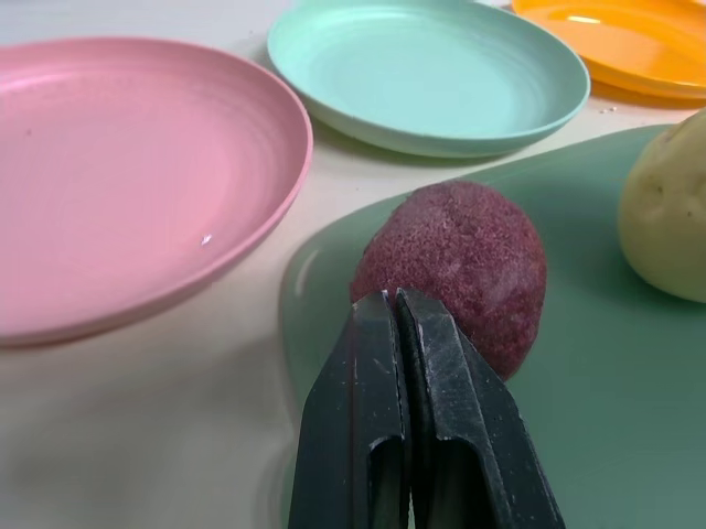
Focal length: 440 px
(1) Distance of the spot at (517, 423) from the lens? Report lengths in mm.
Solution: The spot at (517, 423) sits about 62mm away.
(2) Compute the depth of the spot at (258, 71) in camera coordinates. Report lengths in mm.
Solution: It's 231mm away.
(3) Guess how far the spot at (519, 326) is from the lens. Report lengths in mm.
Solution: I'd say 112mm.
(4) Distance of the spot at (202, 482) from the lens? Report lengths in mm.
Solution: I'd estimate 119mm.
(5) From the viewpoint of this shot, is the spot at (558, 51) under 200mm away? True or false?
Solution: False
